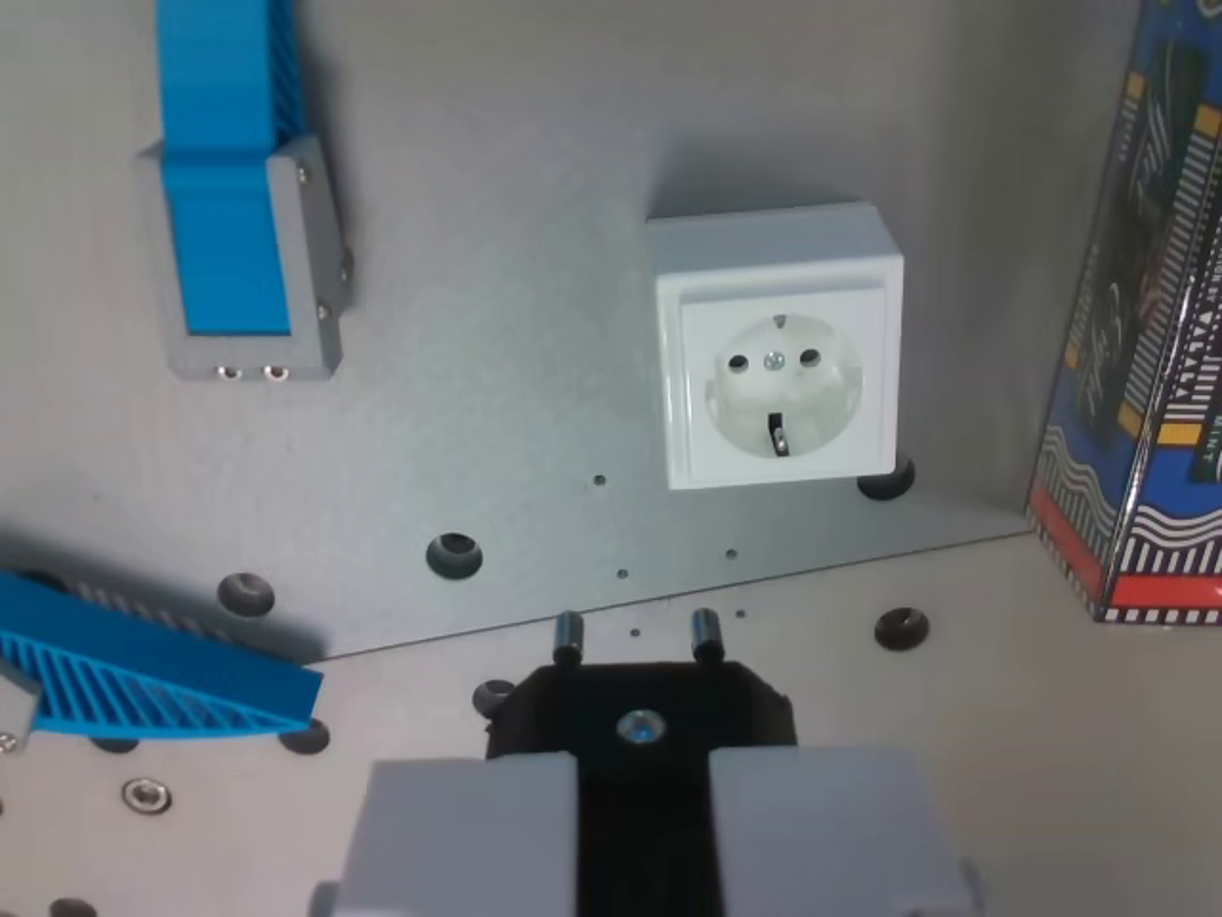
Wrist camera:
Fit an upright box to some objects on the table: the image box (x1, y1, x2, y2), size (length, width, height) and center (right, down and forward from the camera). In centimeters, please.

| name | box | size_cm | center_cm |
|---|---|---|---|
| white power socket | [647, 204, 903, 489] | [6.0, 6.0, 5.1] | [4.3, -3.3, 31.4] |

